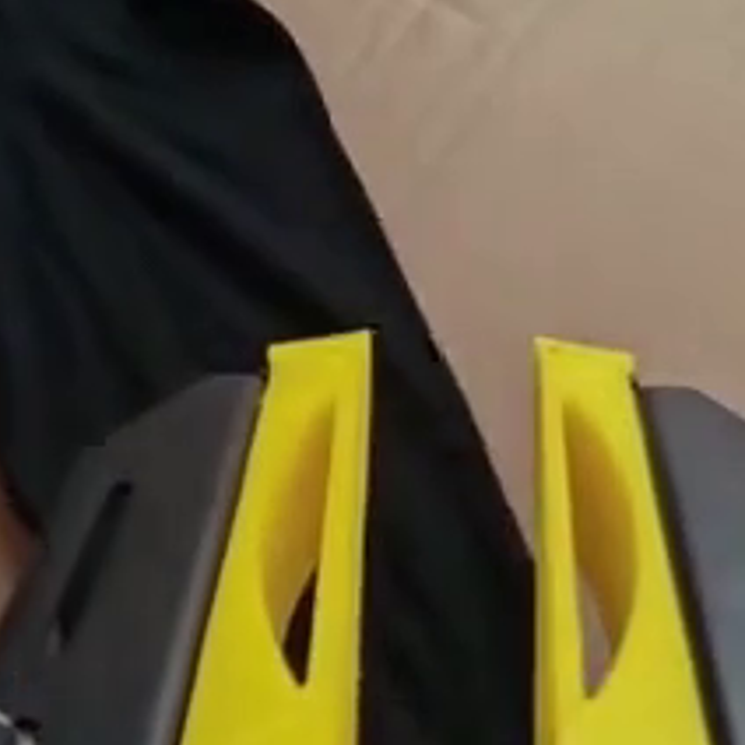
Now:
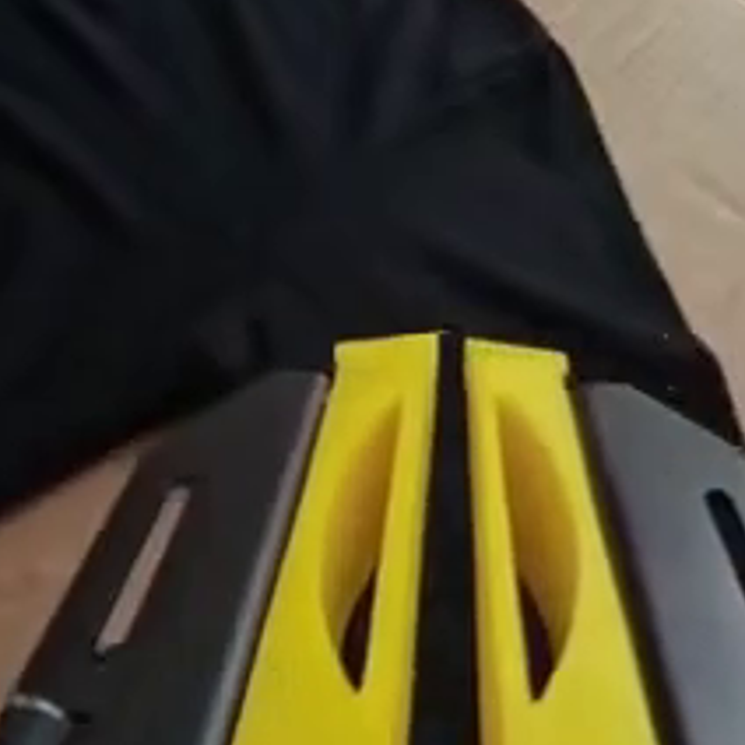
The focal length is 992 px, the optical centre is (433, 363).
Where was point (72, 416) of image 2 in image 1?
out of view
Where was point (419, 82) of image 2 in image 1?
out of view
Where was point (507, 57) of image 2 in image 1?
out of view
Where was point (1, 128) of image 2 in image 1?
out of view
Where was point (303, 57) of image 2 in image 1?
out of view
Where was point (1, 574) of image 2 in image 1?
out of view
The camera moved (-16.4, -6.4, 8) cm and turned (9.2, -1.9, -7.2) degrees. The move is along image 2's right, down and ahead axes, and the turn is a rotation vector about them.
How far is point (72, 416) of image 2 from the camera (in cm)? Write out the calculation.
In image 1: out of view, so can't triangulate
Estimated depth ≈ 43.8 cm
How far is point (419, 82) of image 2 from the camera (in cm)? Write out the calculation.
In image 1: out of view, so can't triangulate
Estimated depth ≈ 60.2 cm
